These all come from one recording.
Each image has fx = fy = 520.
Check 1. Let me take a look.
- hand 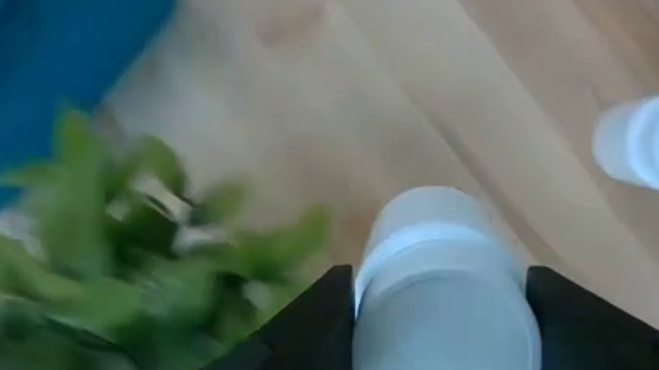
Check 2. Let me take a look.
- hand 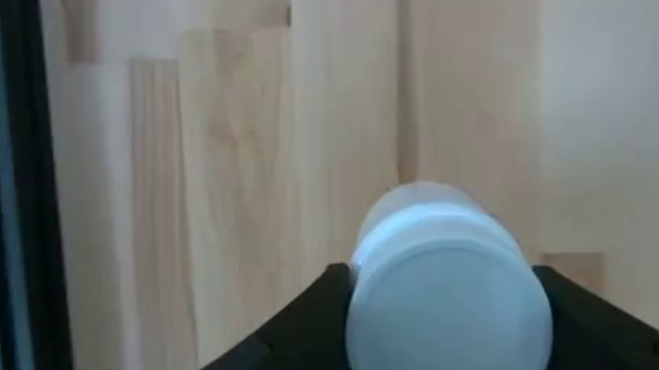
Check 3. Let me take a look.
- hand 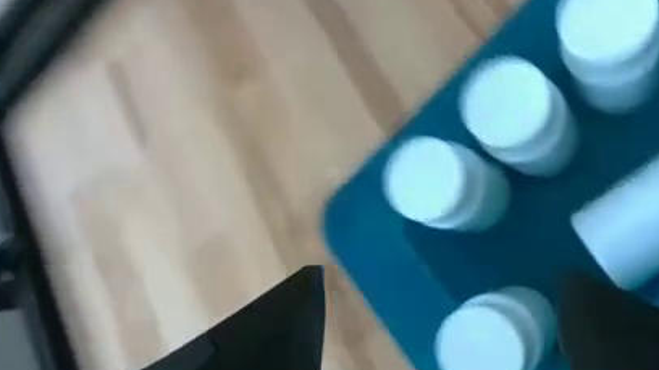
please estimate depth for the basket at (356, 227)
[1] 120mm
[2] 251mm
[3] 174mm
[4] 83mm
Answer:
2
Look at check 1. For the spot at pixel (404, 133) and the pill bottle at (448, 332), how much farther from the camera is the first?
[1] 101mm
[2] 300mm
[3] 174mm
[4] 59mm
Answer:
3
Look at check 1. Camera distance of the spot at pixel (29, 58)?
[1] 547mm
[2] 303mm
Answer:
2
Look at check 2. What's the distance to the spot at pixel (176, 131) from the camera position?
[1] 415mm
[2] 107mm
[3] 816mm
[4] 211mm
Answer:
4
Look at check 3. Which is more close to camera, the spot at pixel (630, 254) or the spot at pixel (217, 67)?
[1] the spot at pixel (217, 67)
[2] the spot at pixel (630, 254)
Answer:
2
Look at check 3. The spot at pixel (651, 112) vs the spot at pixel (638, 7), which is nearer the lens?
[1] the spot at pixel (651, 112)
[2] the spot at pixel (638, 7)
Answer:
2
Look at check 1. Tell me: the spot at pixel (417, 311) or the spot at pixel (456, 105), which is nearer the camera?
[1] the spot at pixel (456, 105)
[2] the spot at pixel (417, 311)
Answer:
2
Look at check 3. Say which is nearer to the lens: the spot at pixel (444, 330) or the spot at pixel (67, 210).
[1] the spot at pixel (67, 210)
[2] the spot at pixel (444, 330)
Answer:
2
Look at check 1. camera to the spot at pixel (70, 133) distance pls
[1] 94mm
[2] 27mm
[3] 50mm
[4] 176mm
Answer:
4
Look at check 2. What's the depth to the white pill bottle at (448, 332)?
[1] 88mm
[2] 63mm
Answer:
1
